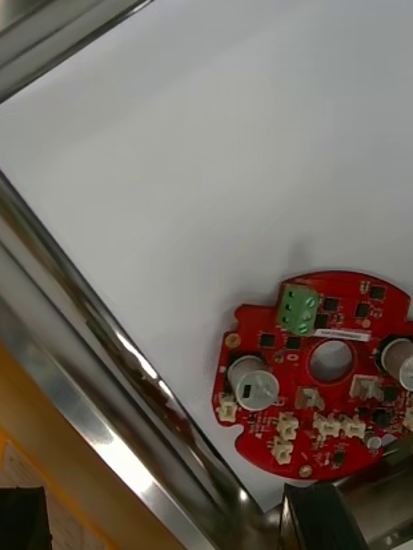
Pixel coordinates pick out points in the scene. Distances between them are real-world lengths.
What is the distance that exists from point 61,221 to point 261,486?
0.499 feet

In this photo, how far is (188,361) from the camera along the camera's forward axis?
0.695 ft

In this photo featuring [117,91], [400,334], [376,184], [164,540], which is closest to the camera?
[117,91]

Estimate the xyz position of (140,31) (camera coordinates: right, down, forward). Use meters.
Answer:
(-0.021, -0.077, 0.160)

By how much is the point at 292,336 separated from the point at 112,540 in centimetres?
13.6

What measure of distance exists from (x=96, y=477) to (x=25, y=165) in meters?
0.14

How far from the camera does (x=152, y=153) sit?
17.6cm

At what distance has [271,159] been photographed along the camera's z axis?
0.602ft

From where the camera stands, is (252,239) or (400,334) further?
(400,334)

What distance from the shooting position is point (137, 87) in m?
0.17

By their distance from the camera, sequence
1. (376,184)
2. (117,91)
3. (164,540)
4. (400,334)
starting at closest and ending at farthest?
(117,91), (376,184), (400,334), (164,540)

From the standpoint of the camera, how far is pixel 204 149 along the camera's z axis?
17.9cm

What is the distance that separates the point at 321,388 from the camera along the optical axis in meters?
0.22

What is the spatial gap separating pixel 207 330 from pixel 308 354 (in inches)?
1.62

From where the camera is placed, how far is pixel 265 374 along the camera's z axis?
191 mm

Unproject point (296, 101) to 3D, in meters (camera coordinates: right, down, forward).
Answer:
(0.030, -0.059, 0.177)

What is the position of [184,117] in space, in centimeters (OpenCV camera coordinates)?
(-0.7, -5.3, 17.3)

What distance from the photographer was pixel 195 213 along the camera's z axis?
187 millimetres

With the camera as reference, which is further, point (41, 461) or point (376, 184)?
point (41, 461)

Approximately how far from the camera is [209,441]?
0.23 meters

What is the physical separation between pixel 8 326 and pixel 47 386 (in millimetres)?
26

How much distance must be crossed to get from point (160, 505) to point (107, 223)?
11.5 centimetres
